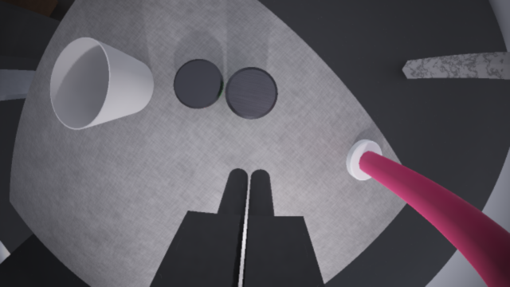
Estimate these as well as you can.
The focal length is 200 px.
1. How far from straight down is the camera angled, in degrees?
14°
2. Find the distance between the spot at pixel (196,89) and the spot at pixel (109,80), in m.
0.15 m
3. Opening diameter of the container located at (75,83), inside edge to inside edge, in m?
0.12 m
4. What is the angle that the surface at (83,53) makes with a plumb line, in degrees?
2°
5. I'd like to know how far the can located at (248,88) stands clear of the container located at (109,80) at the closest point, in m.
0.14 m
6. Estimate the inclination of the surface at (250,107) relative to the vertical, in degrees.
90°
